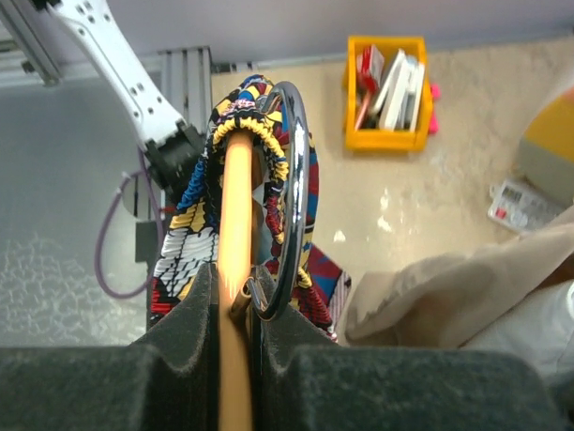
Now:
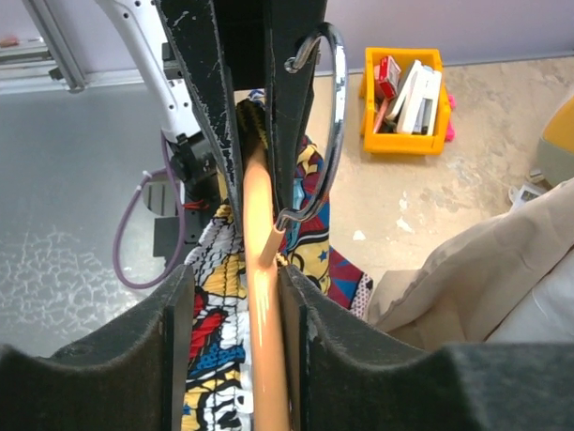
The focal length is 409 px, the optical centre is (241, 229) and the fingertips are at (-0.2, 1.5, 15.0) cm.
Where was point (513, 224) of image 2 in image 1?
[474, 268]
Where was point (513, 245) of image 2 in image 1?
[475, 284]
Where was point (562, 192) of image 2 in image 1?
[518, 248]
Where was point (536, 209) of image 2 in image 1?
[495, 260]
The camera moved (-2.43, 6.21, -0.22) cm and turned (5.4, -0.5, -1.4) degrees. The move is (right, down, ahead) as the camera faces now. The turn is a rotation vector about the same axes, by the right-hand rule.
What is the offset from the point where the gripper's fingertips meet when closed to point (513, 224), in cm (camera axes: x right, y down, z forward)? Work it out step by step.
Same point in image 1: (474, 268)
Lens distortion: small
With the camera's turn undone = (474, 268) rotated by (-5.4, 0.5, 1.4) degrees = (481, 314)
Disparity in y = 314 − 224 = 90 px
Pixels from centre = 314 − 229 = 85 px
Depth = (focal length × move down − pixels from centre × move ahead) / disparity = (409 × 6.21 − 85 × (-0.22)) / 90 = (2539.89 − (-18.7)) / 90 = 2558.59 / 90 = 28.4 cm
Right of the camera ≈ 19.2 cm
Down from the camera ≈ -0.3 cm
From the fingertips = (right, down, depth) − fingertips = (19.2, -0.3, 28.4) − (-0.2, 1.5, 15.0) = (19.4, -1.8, 13.4) cm
Is that point where the fingertips would close? no
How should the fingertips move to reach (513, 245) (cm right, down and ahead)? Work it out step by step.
Same point in image 1: (475, 284)
Lens distortion: small
With the camera's turn undone = (475, 284) rotated by (-5.4, 0.5, 1.4) degrees = (482, 330)
Disparity in y = 330 − 245 = 85 px
Pixels from centre = 330 − 229 = 101 px
Depth = (focal length × move down − pixels from centre × move ahead) / disparity = (409 × 6.21 − 101 × (-0.22)) / 85 = (2539.89 − (-22.22)) / 85 = 2562.11 / 85 = 30.1 cm
Right of the camera ≈ 20.3 cm
Down from the camera ≈ 1.2 cm
From the fingertips = (right, down, depth) − fingertips = (20.3, 1.2, 30.1) − (-0.2, 1.5, 15.0) = (20.5, -0.3, 15.1) cm
Is that point where the fingertips would close? no
